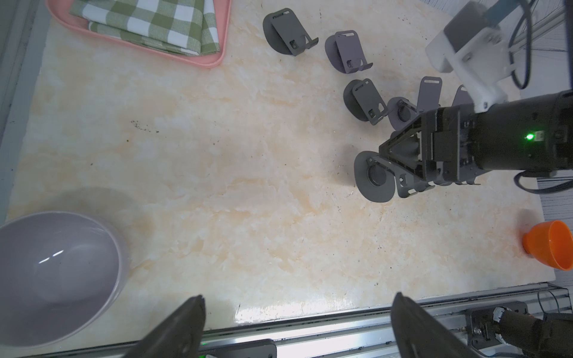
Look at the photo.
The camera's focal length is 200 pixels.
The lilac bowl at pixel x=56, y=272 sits 11.8 inches from the gripper's fingertips.
